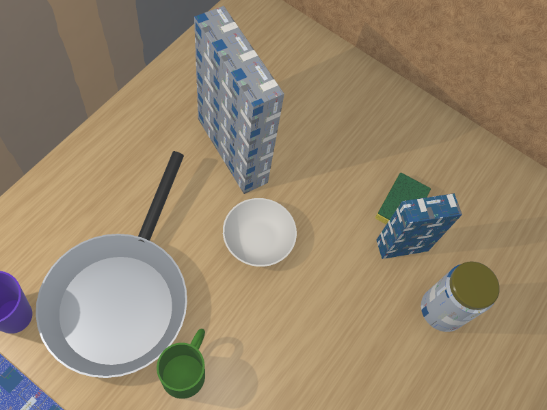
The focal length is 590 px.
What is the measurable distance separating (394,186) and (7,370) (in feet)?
3.90

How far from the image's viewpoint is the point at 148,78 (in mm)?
1209

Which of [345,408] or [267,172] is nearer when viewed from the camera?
[345,408]

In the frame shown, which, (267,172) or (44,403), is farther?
(44,403)

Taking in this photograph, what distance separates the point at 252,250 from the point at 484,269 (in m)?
0.39

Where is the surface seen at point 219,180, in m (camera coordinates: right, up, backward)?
(-0.102, 0.047, -1.125)

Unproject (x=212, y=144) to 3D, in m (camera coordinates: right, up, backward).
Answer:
(-0.120, 0.118, -1.157)

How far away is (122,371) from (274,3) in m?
0.85

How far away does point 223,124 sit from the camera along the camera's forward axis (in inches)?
40.81

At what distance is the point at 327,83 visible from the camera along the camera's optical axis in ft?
4.09

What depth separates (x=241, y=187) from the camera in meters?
1.11

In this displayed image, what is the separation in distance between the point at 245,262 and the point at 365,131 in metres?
0.39

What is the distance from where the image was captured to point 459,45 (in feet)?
3.66

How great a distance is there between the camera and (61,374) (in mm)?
950

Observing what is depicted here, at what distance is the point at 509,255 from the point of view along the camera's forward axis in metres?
1.11

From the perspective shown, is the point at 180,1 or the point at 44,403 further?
the point at 44,403

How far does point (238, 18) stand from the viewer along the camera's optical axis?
4.262 ft

